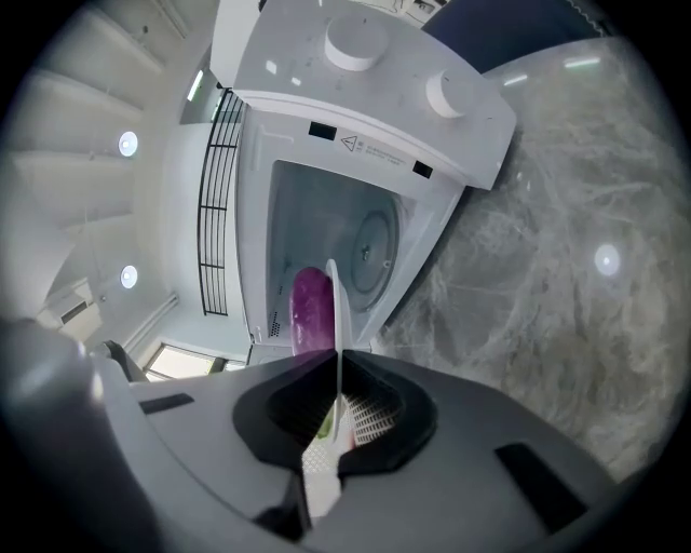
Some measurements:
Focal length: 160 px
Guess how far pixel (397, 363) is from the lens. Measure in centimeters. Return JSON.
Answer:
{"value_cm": 8.4}
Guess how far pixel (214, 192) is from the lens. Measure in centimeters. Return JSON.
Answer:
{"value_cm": 293.2}
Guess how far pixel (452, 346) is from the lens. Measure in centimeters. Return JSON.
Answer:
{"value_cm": 17.0}
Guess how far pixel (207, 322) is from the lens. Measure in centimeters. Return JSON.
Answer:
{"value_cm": 376.4}
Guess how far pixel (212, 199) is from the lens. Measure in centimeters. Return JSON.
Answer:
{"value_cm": 296.9}
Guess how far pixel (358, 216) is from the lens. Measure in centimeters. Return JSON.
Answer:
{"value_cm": 38.8}
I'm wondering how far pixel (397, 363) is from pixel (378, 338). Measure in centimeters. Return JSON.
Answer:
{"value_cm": 26.9}
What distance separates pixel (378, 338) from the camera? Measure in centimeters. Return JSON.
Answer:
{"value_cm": 33.4}
